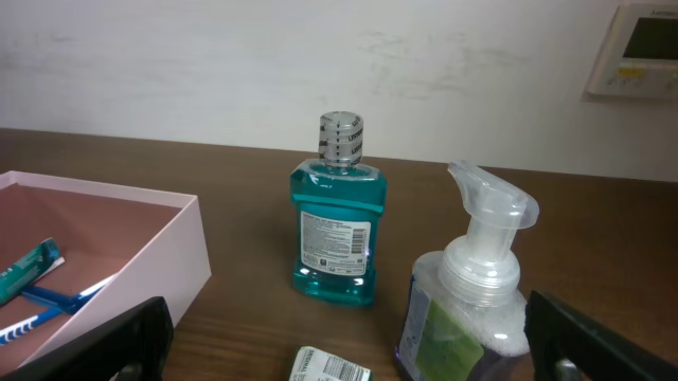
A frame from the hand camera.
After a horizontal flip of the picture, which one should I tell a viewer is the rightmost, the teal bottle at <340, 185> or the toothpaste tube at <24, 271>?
The toothpaste tube
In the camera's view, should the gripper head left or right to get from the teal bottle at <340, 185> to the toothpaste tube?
Left
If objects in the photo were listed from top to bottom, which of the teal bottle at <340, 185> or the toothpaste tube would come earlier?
The teal bottle
